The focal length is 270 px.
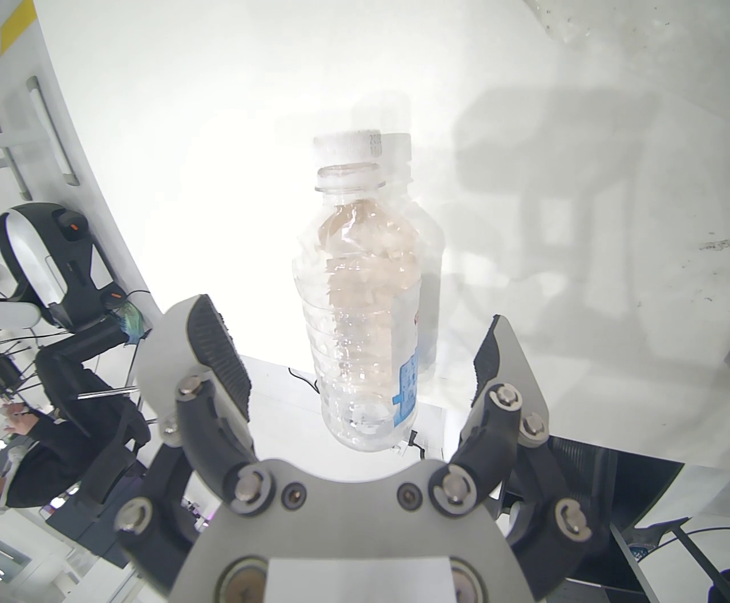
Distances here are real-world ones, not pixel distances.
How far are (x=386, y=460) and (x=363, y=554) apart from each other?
4.979 feet

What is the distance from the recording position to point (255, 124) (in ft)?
0.507

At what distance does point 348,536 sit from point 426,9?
177 millimetres

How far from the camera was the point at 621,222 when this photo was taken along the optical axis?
11.5cm

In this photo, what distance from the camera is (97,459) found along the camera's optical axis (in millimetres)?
1237

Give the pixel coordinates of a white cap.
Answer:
[347, 147]

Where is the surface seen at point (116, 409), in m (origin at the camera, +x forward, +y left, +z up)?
(1.343, 1.250, -0.543)

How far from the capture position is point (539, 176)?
11.8 cm

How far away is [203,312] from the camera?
0.108 metres

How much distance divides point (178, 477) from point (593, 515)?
86.8 cm

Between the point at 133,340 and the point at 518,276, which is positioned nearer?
the point at 518,276

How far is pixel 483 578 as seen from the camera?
4.9 cm

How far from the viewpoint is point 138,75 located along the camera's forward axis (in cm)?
16.4

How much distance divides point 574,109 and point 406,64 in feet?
0.237

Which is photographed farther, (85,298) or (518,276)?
(85,298)

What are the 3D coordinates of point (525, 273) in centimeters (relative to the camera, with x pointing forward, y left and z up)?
(14.2, -9.0, 1.6)

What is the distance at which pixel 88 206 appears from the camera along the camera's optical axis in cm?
126.5

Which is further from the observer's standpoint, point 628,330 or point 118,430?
point 118,430
